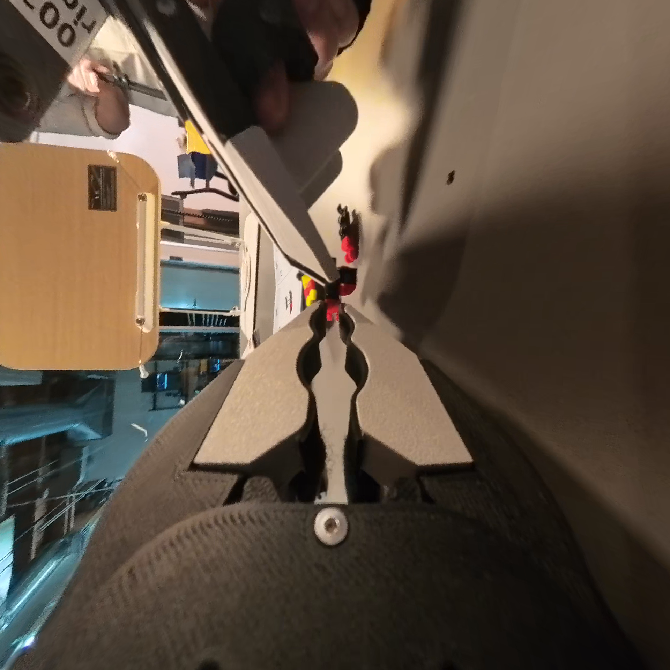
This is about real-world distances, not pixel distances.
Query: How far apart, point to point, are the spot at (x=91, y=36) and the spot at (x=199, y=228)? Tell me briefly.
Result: 267.9cm or so.
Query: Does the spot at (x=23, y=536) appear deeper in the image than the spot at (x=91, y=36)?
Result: yes
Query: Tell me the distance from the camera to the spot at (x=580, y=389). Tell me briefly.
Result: Depth: 6.8cm.
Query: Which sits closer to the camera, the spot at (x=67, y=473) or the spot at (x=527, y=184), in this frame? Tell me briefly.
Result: Closer: the spot at (x=527, y=184)
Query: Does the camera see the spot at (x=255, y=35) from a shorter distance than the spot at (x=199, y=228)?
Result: yes
